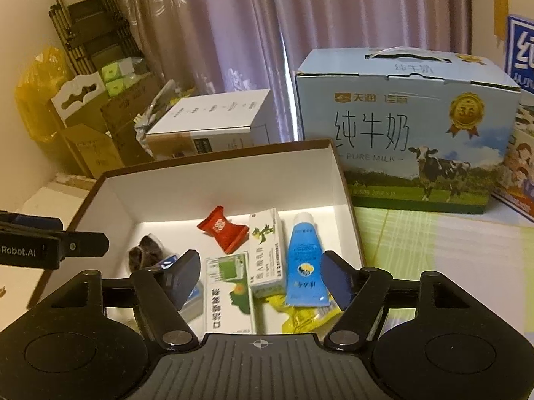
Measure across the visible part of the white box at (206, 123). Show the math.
Actual span ≈ 21.1 cm
Edge pixels: (148, 132), (275, 114)
Span in pixels = √((275 − 148)² + (132 − 114)²) = 128 px
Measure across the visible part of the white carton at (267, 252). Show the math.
Actual span ≈ 4.3 cm
Edge pixels: (249, 253), (284, 252)
Span in pixels = √((284 − 249)² + (253 − 252)²) = 35 px
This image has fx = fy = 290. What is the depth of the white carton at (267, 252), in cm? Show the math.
Distance = focal length × actual span ÷ span in pixels = 290 × 4.3 ÷ 35 = 35.6 cm
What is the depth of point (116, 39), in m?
1.496
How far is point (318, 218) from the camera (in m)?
0.406
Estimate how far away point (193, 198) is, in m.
0.420
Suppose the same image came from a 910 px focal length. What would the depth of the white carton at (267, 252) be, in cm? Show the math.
Distance = focal length × actual span ÷ span in pixels = 910 × 4.3 ÷ 35 = 111.8 cm
